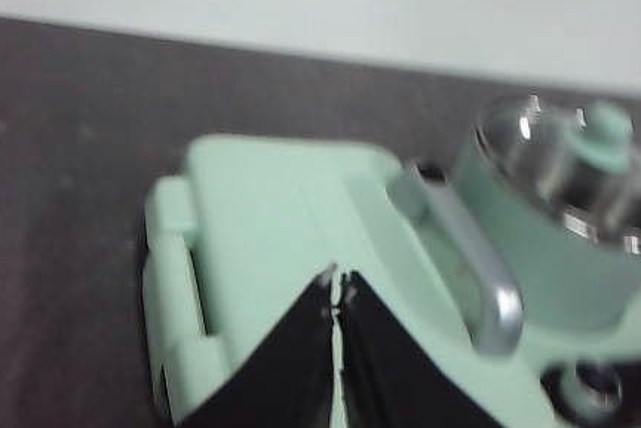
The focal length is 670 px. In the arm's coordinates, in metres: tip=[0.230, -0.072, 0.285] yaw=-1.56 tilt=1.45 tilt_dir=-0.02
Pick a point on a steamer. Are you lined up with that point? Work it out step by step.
Steamer: at (564, 251)
Where the gripper would land, going straight down: below the image
Offset right in the image ~ 0.180 m
Offset up in the image ~ 0.239 m
Image right, in the arm's axes = (cos(yaw), sin(yaw)) = (cos(-1.56), sin(-1.56)) = (0.011, -1.000)
Image up, in the arm's axes = (-sin(yaw), cos(yaw)) = (1.000, 0.011)
Move = offset right * image right + offset up * image up = 0.180 * (0.011, -1.000) + 0.239 * (1.000, 0.011) = (0.241, -0.177) m
New position = tip + move = (0.230, -0.072) + (0.241, -0.177) = (0.471, -0.249) m
Length of the move = sqrt(0.241**2 + (-0.177)**2) = 0.299 m
Lined up (within 0.02 m)? 0.299 >= 0.02, so no
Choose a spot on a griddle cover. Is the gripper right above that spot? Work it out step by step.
Griddle cover: at (275, 222)
Where the gripper would land, going straight down: below the image
Offset right in the image ~ 0.003 m
Offset up in the image ~ 0.241 m
Image right, in the arm's axes = (cos(yaw), sin(yaw)) = (cos(-1.56), sin(-1.56)) = (0.011, -1.000)
Image up, in the arm's axes = (-sin(yaw), cos(yaw)) = (1.000, 0.011)
Move = offset right * image right + offset up * image up = 0.003 * (0.011, -1.000) + 0.241 * (1.000, 0.011) = (0.241, 0.000) m
New position = tip + move = (0.230, -0.072) + (0.241, 0.000) = (0.471, -0.072) m
Length of the move = sqrt(0.241**2 + 0.000**2) = 0.241 m
Lined up (within 0.02 m)? 0.241 >= 0.02, so no
